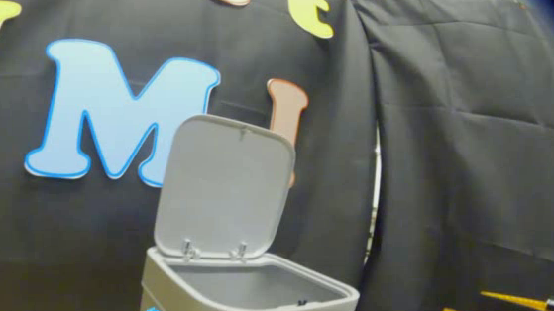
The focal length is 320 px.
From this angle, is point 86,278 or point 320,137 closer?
point 86,278

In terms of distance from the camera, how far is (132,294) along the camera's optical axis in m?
0.577

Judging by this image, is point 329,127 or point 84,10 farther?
point 329,127

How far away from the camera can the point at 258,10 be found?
2.892ft

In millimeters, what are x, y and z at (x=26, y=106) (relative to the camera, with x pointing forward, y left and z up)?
(448, 440, 130)

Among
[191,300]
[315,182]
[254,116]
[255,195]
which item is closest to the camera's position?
[191,300]

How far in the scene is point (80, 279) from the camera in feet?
1.641

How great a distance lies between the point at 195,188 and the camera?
1.339 feet

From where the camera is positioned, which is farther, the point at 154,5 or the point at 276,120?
the point at 276,120

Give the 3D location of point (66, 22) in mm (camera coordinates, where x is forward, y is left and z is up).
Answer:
(511, 384, 348)

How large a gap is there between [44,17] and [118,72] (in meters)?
0.221

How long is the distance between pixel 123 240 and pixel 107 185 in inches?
5.40

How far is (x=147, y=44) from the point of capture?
2.080ft

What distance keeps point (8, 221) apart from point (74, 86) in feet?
1.082

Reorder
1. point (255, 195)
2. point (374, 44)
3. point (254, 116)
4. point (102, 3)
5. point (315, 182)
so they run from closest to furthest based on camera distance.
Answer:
point (255, 195) → point (102, 3) → point (254, 116) → point (315, 182) → point (374, 44)

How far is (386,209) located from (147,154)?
839mm

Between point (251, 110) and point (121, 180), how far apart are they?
1.312 feet

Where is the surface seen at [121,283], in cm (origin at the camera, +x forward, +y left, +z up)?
(56.2, 31.9, -31.2)

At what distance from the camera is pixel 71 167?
504mm

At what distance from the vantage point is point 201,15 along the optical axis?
2.436 feet

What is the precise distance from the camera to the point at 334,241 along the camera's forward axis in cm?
103.1

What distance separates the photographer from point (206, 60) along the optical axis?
29.16 inches

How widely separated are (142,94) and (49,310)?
0.567 meters
